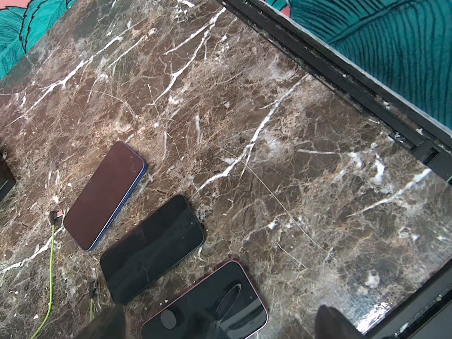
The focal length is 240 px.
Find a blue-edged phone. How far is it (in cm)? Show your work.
Location: (121, 170)
Edges: (74, 239), (134, 151)
Apparent size = sqrt((134 - 74)^2 + (239 - 151)^2) = 107 px
True size ≈ 14.6 cm
Distance = focal length * true size / apparent size = 240 * 14.6 / 107 = 32.7 cm
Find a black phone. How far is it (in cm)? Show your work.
Location: (157, 244)
Edges: (107, 285), (194, 214)
Apparent size = sqrt((194 - 107)^2 + (285 - 214)^2) = 112 px
True size ≈ 14.8 cm
Distance = focal length * true size / apparent size = 240 * 14.8 / 112 = 31.7 cm
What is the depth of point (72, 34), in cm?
47.8
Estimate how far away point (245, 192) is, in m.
0.303
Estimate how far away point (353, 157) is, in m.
0.277
